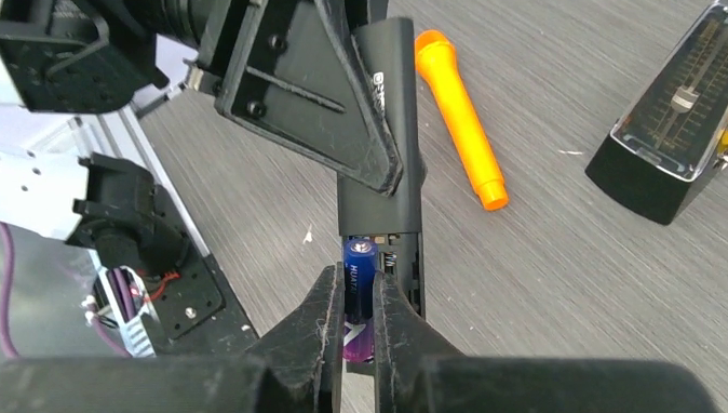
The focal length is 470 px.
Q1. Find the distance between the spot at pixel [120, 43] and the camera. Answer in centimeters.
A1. Looks like 26.4 cm.

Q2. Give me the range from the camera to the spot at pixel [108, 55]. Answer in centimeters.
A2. The depth is 26.3 cm.

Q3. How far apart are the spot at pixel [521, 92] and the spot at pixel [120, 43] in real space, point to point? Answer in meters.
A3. Around 0.421 m, point to point.

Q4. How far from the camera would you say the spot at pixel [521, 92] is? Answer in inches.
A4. Maybe 21.2 in.

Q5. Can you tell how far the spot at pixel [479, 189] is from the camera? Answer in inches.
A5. 18.5 in, roughly.

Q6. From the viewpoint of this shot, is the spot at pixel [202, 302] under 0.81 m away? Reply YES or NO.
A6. YES.

